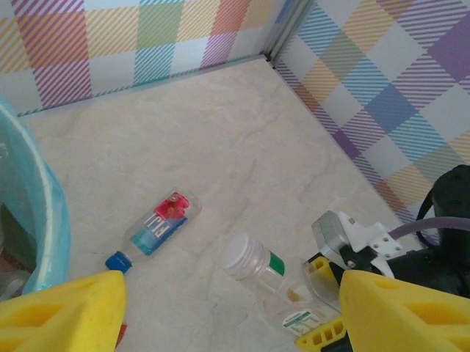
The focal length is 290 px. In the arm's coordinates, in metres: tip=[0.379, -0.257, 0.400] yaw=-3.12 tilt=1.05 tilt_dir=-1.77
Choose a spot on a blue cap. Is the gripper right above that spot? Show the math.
Blue cap: pixel (118, 262)
Going straight down, the gripper lands at: (136, 338)
Error right in the picture ≈ -0.041 m
Error up in the picture ≈ 0.089 m
Picture right, in the arm's axes = (cos(yaw), sin(yaw)) = (cos(-3.12), sin(-3.12)) = (-1.000, -0.022)
Picture up, in the arm's axes = (-sin(yaw), cos(yaw)) = (0.022, -1.000)
Move = error right × picture right + error up × picture up = -0.041 × (-1.000, -0.022) + 0.089 × (0.022, -1.000) = (0.043, -0.088) m
Target = tip + move = (0.379, -0.257) + (0.043, -0.088) = (0.422, -0.345) m
Distance to move = √(0.043² + (-0.088)²) = 0.098 m
Lined up (within 0.02 m)? 0.098 ≥ 0.02, so no
